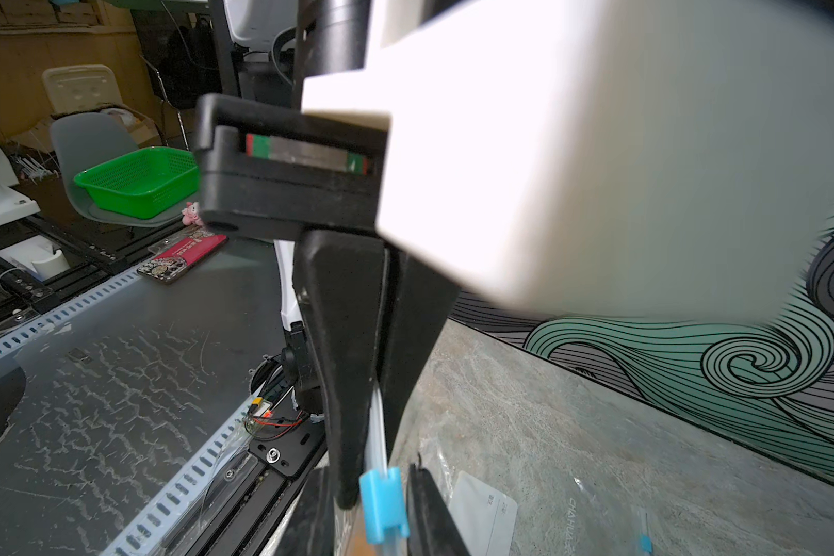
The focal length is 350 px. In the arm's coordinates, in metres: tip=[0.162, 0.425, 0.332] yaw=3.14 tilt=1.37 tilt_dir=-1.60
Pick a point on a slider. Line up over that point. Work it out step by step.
Slider: pixel (383, 505)
Where the gripper would land: (375, 488)
Error right in the picture ≈ 0.001 m
Error up in the picture ≈ -0.005 m
Picture right, in the arm's axes = (cos(yaw), sin(yaw)) = (cos(3.14), sin(3.14)) = (-1.000, 0.002)
Picture up, in the arm's axes = (-sin(yaw), cos(yaw)) = (-0.002, -1.000)
Move = error right * picture right + error up * picture up = 0.001 * (-1.000, 0.002) + (-0.005) * (-0.002, -1.000) = (-0.001, 0.005) m
Target = tip + move = (0.162, 0.425) + (-0.001, 0.005) = (0.161, 0.430) m
Length of the move = sqrt((-0.001)^2 + 0.005^2) = 0.005 m
Lined up before the move (within 0.02 m)? 0.005 < 0.02, so yes
